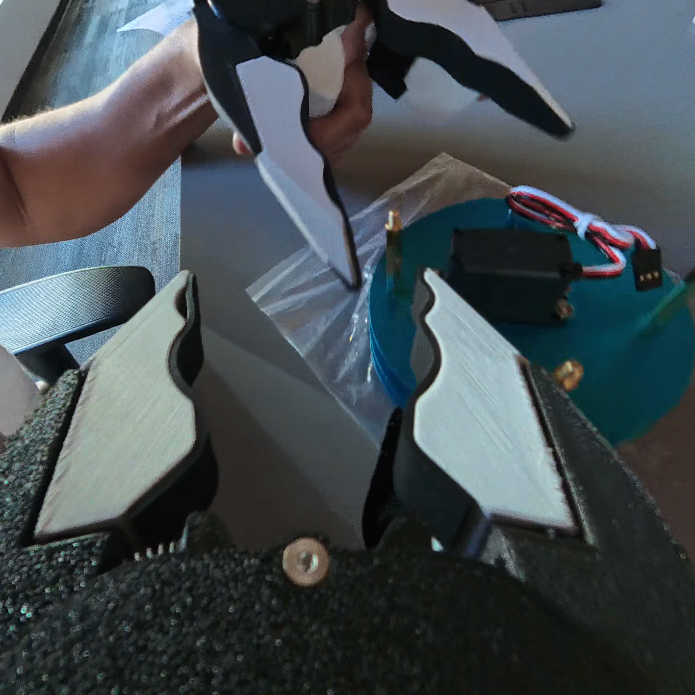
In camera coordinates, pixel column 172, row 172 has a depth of 149.3 cm.
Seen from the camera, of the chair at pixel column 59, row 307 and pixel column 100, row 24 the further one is pixel column 100, row 24.
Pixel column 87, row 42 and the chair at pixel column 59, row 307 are 296.6 cm apart.
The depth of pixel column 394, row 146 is 28.8 cm.
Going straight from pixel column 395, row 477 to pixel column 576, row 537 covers 3.1 cm.
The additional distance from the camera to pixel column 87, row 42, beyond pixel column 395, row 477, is 210.5 cm.
